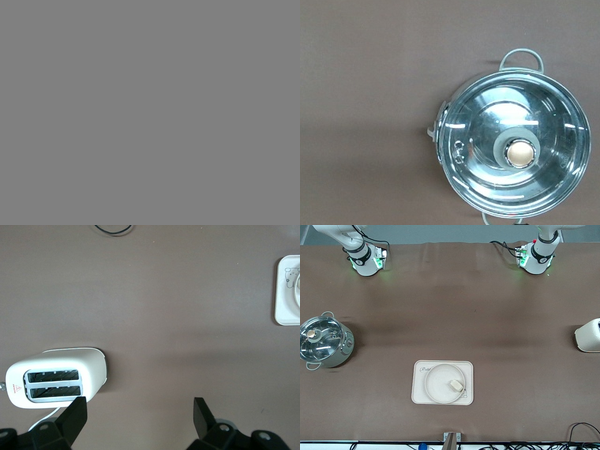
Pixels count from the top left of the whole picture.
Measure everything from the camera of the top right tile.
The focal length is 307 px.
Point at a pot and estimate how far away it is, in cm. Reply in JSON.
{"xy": [514, 150], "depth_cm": 43.6}
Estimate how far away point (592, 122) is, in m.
0.608
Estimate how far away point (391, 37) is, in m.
0.608
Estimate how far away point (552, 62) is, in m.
0.599
